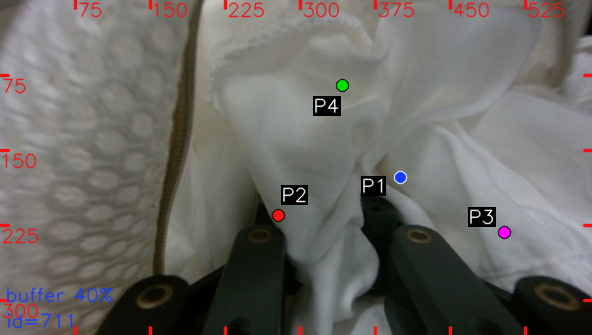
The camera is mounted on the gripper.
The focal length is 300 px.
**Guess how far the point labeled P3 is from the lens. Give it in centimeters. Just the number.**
9.2

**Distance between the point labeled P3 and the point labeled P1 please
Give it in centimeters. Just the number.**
3.6

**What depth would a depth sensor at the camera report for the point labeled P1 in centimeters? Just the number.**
9.3

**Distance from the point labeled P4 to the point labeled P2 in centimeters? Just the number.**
3.9

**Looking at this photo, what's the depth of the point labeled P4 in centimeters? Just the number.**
8.3

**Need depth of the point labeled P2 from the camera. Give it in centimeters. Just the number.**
7.7

